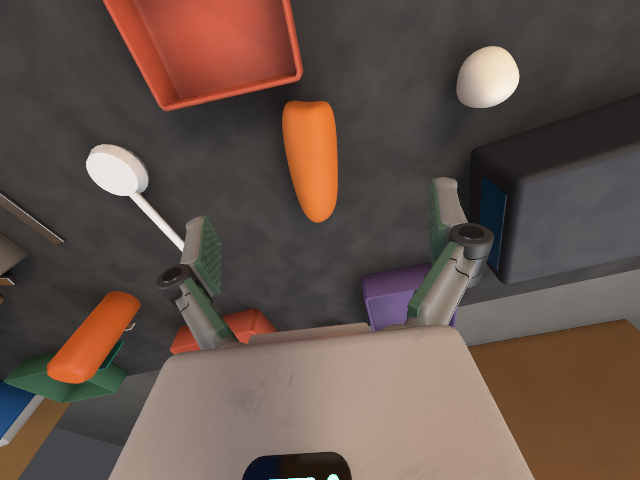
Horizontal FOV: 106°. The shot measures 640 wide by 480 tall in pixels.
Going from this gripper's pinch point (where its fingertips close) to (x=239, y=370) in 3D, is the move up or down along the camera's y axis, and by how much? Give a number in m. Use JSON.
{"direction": "down", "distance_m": 0.048}

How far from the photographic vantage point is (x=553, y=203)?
0.22 m

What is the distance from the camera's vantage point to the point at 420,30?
8.51 inches

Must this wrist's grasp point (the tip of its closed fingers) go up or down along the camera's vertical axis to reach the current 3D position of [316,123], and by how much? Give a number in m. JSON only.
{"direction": "up", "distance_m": 0.088}

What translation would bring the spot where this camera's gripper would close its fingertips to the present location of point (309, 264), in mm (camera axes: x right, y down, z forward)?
(-15, 57, 235)

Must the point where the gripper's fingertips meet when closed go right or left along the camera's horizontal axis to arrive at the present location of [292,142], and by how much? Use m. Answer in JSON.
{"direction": "left", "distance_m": 0.025}

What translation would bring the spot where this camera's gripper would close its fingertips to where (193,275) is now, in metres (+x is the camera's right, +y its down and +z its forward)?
(-0.058, 0.034, -0.042)

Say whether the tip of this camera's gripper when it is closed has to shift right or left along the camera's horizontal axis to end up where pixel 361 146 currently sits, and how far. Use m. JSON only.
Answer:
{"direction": "right", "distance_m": 0.049}

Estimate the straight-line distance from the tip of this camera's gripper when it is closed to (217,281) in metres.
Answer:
0.07

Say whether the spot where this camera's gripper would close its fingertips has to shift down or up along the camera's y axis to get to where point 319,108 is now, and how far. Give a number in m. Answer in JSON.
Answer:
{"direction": "up", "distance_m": 0.101}

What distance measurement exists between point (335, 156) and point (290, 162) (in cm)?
4.7

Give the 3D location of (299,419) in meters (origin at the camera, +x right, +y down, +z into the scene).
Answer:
(-0.004, 0.035, 0.048)

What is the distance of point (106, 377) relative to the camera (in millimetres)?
564

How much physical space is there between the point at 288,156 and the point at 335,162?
0.160ft

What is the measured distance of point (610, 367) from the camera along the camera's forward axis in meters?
1.56

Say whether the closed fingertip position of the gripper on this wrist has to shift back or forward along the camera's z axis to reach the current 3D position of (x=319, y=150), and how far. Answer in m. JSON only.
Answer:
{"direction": "forward", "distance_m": 0.074}

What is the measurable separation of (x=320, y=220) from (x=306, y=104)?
12.0 cm

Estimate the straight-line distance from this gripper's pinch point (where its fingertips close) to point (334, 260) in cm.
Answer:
23.7

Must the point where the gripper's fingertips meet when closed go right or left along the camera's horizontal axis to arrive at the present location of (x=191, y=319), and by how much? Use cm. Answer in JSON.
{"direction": "left", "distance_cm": 5.1}

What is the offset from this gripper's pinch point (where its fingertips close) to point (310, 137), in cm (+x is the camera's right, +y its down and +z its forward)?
(-0.7, -7.8, 6.8)
